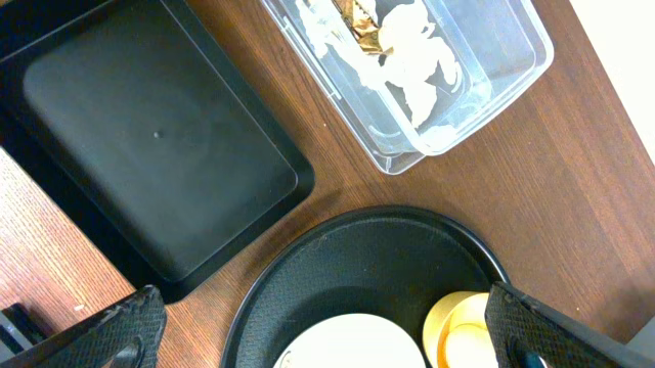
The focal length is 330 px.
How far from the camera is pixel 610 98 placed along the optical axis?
19.36 inches

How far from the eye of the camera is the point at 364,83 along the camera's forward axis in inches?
14.08

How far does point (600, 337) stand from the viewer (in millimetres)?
63

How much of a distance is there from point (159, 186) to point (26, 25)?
6.98 inches

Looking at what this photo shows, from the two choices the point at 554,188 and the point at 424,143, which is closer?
the point at 424,143

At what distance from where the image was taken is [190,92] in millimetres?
326

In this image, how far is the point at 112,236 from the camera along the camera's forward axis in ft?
0.983

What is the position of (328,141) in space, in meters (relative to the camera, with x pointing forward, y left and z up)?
(0.369, 0.001, 0.048)

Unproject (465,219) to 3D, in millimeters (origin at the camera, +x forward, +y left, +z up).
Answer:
(416, -171, -43)

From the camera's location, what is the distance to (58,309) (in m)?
0.292

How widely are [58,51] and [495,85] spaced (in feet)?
1.487

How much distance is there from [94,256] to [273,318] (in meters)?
0.178

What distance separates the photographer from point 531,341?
7.6cm

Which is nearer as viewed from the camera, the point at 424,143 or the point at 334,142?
the point at 424,143

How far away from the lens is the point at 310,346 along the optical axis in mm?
347

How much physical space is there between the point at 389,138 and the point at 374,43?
0.107m

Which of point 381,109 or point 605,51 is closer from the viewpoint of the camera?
point 381,109
